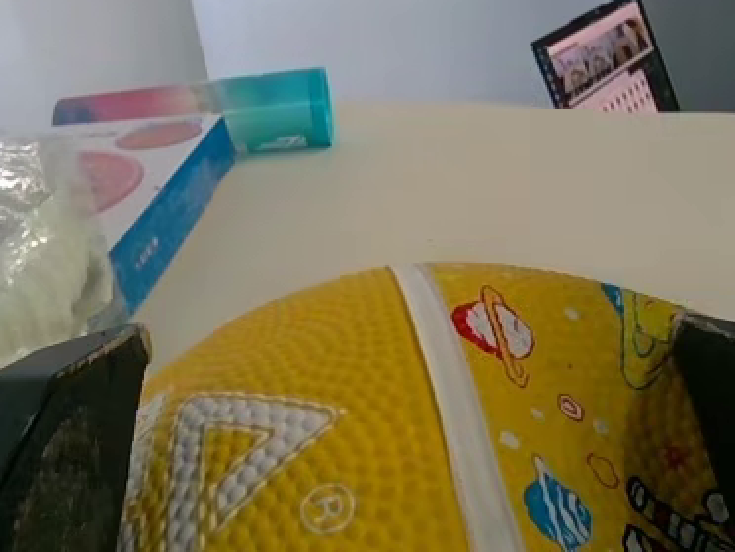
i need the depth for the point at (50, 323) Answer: 306 mm
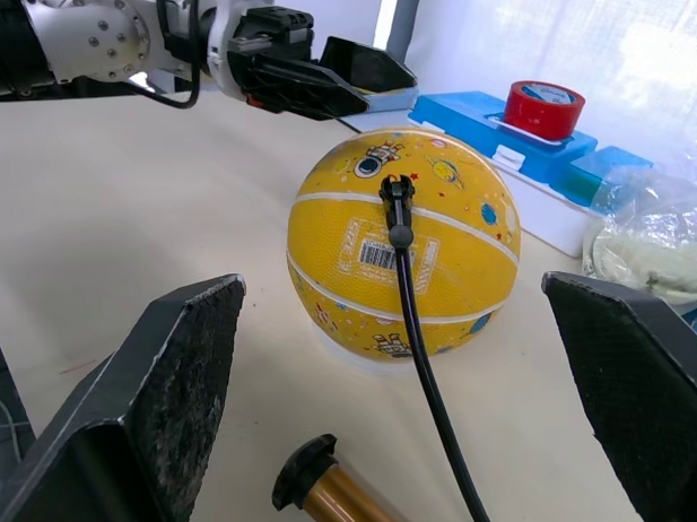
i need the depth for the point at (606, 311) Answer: 77 mm
